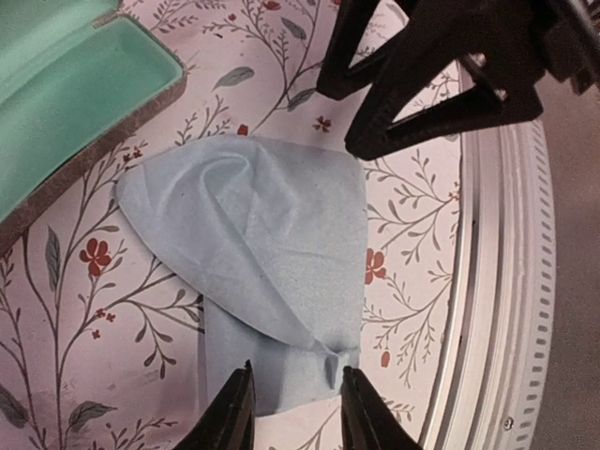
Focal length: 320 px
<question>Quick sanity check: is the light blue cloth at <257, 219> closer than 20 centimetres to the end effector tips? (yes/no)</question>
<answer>yes</answer>
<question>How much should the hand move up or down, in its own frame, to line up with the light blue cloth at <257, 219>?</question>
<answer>up: 2.5 centimetres</answer>
